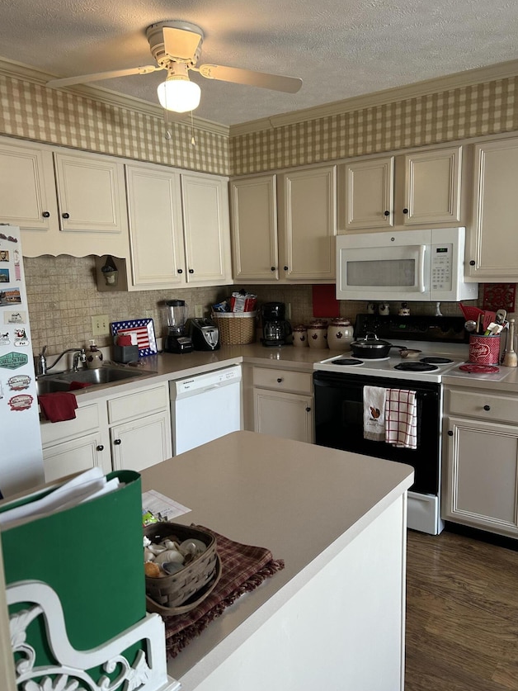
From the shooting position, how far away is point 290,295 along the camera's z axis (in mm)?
3994

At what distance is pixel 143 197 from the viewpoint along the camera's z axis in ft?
10.6

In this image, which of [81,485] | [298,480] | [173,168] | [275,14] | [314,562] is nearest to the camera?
[81,485]

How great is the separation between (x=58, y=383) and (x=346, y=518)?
2.10 metres

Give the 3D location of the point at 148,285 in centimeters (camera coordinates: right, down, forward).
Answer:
(-70, -38, 329)

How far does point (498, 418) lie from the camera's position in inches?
103

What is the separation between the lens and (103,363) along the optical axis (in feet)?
10.7

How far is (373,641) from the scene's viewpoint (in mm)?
1466

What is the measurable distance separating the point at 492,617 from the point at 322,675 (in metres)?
1.38

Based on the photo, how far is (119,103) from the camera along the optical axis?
299 centimetres

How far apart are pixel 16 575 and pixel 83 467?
2.21 metres

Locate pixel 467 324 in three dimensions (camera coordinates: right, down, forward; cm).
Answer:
(119, -12, 297)

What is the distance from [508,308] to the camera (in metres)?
3.09

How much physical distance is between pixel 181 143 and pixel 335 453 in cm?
255

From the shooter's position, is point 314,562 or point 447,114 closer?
point 314,562

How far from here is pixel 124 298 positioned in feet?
11.5

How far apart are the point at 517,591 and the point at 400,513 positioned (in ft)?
4.30

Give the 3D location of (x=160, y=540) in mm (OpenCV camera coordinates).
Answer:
(-195, 384, 1026)

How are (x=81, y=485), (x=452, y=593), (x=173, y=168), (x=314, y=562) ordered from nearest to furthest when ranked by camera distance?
1. (x=81, y=485)
2. (x=314, y=562)
3. (x=452, y=593)
4. (x=173, y=168)

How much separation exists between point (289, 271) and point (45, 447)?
1978 millimetres

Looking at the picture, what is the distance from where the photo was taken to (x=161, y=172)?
10.9ft

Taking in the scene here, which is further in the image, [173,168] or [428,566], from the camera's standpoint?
[173,168]

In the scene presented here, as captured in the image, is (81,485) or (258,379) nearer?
(81,485)
